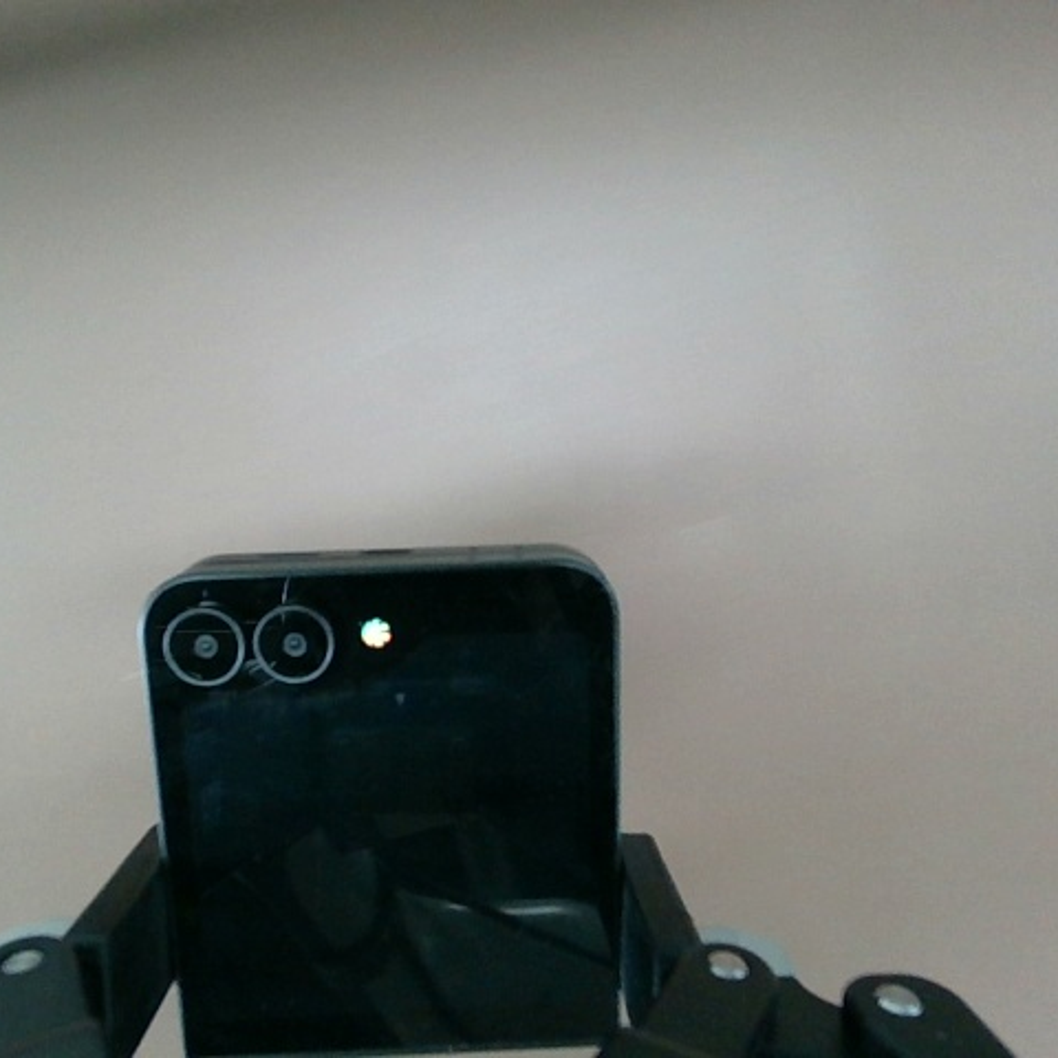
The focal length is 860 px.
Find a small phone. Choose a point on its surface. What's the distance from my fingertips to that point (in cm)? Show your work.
Where the fingertips would meet: at (402, 861), depth ~ 16.4 cm
Small phone: at (384, 726), depth ~ 12.6 cm
Forward = object depth - fingertip depth = 12.6 - 16.4 = -3.8 cm
Right of the fingertips ~ 0.0 cm
Down from the fingertips ~ -3.5 cm
Distance = sqrt(forward**2 + right**2 + down**2) = sqrt((-3.8)**2 + 0.0**2 + (-3.5)**2) = 5.2 cm
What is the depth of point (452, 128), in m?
0.370
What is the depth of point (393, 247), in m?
0.378
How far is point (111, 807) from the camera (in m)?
0.418
